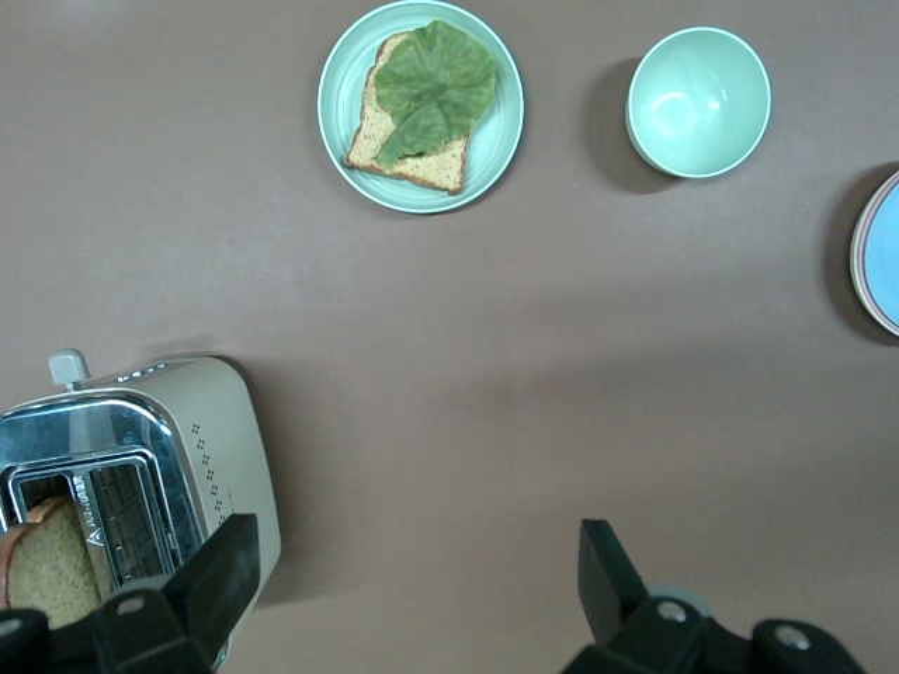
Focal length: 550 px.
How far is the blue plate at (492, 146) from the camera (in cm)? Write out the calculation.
True span ≈ 19.9 cm
Opposite edges: (318, 106), (523, 106)
Apparent span = 523 − 318 = 205 px
Distance = focal length × true span ÷ apparent span = 550 × 19.9 ÷ 205 = 53.4 cm
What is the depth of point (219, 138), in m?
0.542
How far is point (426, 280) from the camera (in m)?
0.567
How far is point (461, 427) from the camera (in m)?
0.588
